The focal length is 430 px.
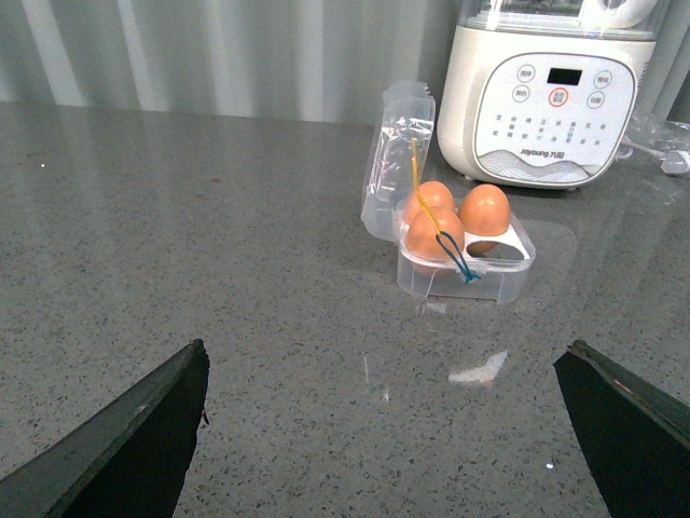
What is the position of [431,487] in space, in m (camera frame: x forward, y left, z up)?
(0.200, -0.041, -0.103)

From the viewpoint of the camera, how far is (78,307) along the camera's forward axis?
0.976ft

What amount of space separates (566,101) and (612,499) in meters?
0.443

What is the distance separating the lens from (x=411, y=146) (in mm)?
259

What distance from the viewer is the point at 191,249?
1.206 feet

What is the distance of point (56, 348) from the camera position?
264mm

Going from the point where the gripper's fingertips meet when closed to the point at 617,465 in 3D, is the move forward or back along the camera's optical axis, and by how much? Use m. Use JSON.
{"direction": "back", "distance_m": 0.019}

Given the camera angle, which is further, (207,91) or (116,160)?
(207,91)

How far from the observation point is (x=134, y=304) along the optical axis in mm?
302

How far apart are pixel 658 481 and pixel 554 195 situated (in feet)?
1.613

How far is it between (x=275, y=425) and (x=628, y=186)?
1.804 ft

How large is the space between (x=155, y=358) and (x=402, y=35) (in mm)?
612

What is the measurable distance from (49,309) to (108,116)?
1.795ft

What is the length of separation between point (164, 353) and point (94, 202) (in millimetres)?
257

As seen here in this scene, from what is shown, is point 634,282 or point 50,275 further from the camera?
point 634,282

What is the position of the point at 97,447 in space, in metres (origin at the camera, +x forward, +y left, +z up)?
(0.066, 0.038, -0.028)

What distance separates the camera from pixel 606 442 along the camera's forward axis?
85 millimetres

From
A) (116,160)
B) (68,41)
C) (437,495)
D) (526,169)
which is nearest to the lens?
(437,495)

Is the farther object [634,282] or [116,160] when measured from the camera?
[116,160]

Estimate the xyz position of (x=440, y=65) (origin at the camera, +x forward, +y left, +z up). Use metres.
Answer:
(0.678, -0.152, 0.317)

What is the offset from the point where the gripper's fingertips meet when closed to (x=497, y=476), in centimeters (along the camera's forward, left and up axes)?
(10.4, -6.5, -8.0)

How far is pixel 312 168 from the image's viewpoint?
54.7 cm

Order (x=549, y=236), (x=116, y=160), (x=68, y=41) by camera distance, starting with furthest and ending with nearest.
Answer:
(x=68, y=41)
(x=116, y=160)
(x=549, y=236)

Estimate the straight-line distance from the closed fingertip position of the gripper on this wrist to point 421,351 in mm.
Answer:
182

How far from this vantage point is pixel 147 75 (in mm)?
727

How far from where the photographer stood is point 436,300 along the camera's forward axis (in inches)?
12.61

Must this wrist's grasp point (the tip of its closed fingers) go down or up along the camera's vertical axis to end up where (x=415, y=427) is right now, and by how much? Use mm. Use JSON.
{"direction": "down", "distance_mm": 64}
